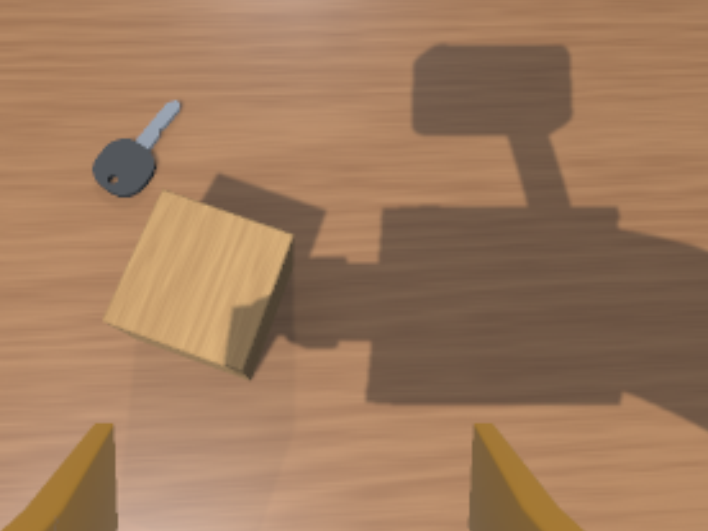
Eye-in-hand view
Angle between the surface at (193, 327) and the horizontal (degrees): 0
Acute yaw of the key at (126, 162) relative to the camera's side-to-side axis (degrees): 57
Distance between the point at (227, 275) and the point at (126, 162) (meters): 0.08
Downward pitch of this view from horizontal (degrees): 75
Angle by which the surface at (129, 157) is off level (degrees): 0
